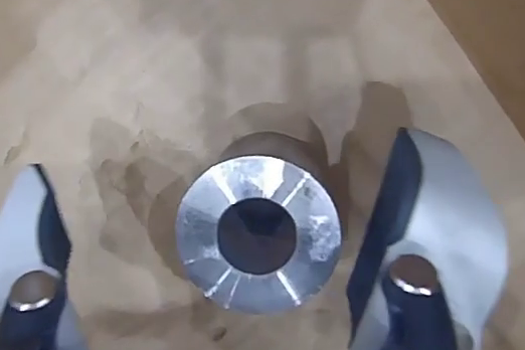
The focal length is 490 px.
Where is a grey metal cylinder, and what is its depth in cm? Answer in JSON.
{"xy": [257, 224], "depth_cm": 12.0}
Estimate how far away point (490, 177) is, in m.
0.153
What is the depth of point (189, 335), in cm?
17.2
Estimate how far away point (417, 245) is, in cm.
9.0
